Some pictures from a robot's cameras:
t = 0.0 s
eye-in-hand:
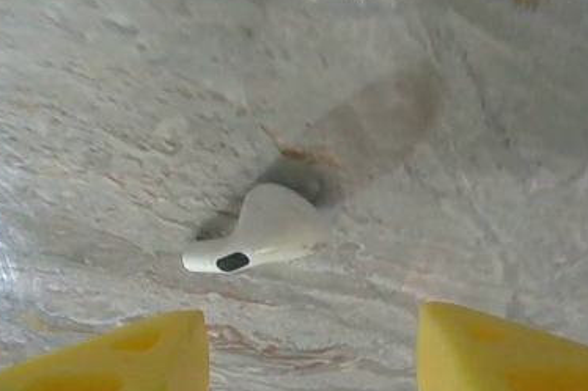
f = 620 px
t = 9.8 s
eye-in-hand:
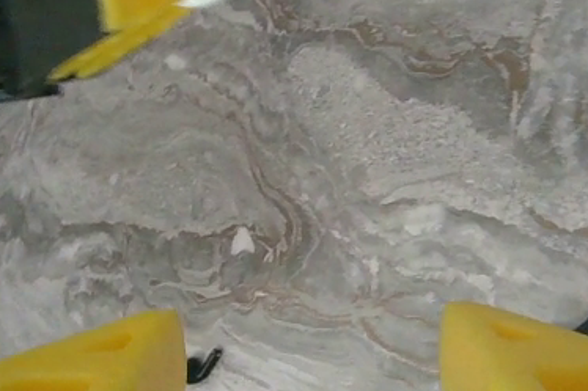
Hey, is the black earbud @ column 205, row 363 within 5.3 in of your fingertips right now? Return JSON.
{"result": false}
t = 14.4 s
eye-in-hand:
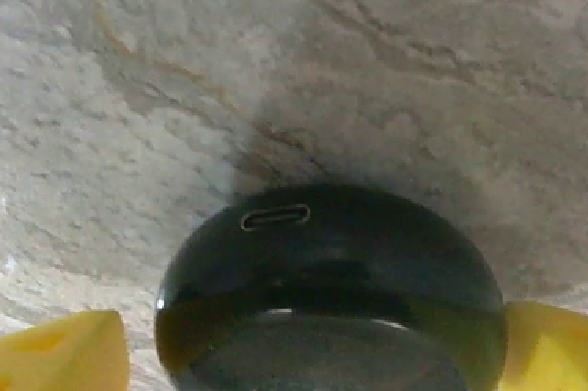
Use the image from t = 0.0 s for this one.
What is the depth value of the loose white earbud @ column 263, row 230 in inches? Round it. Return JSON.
{"result_in": 4}
